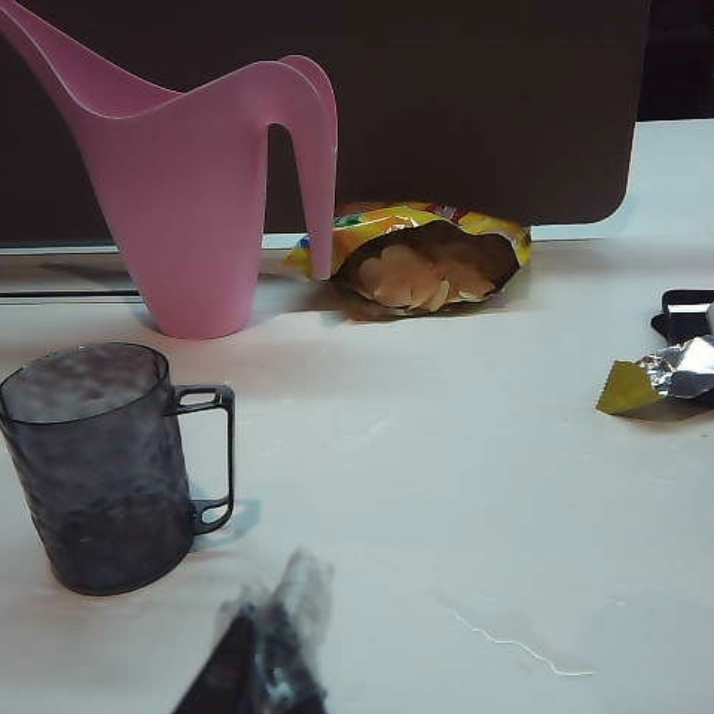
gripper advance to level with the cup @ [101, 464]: 6.2 inches
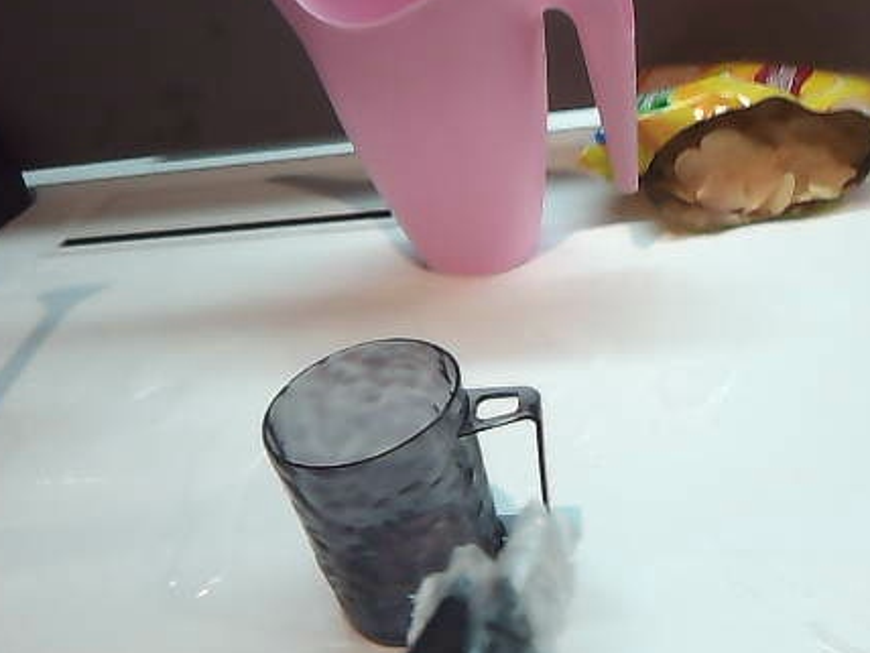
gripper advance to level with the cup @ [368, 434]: 8.2 inches
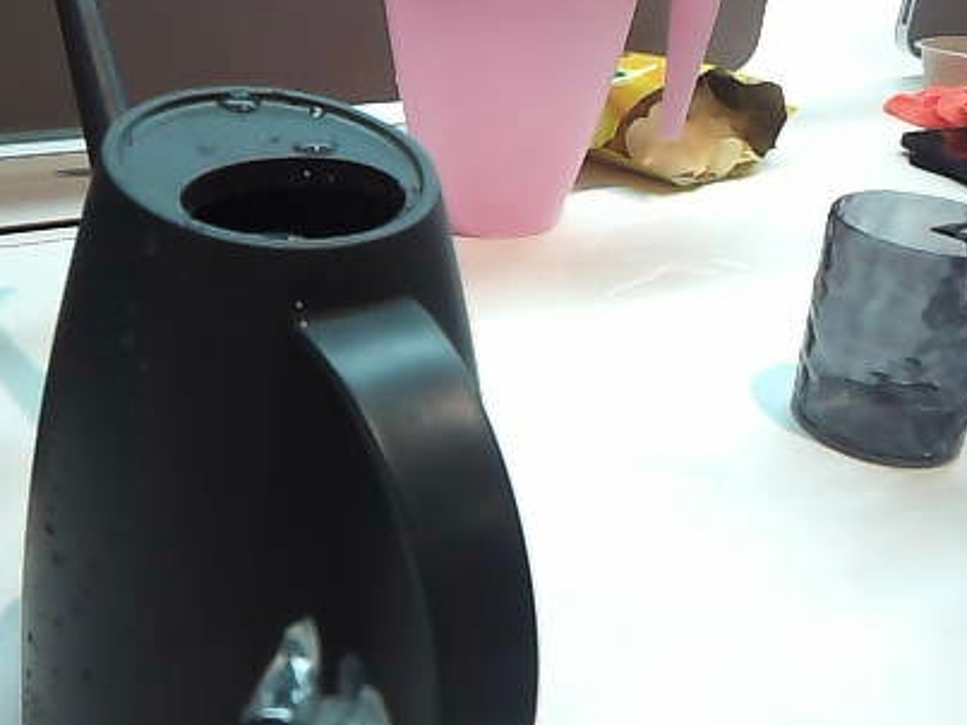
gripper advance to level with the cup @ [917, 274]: 12.5 inches
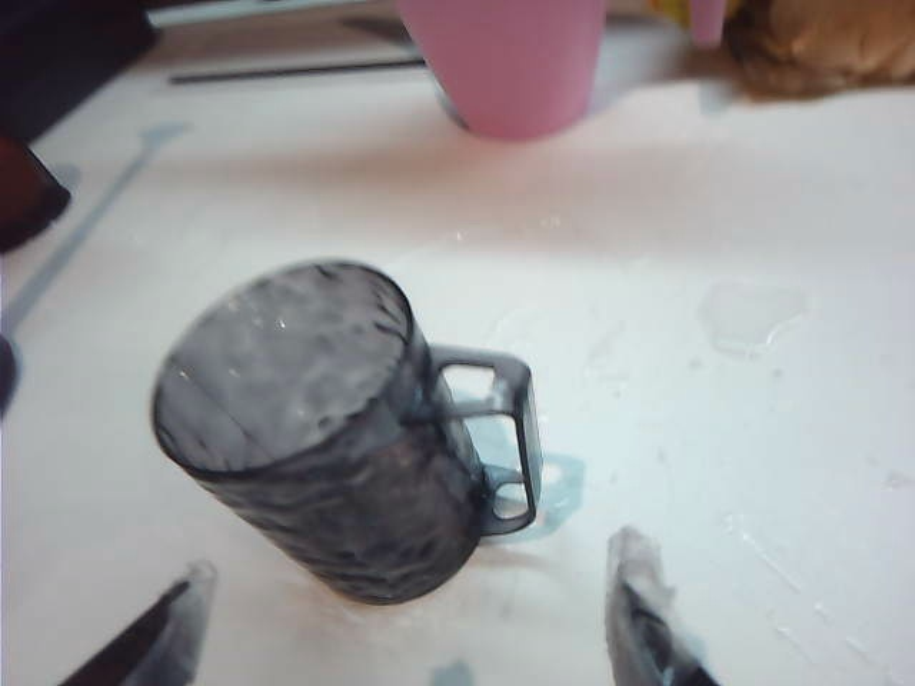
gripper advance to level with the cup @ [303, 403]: 4.5 inches
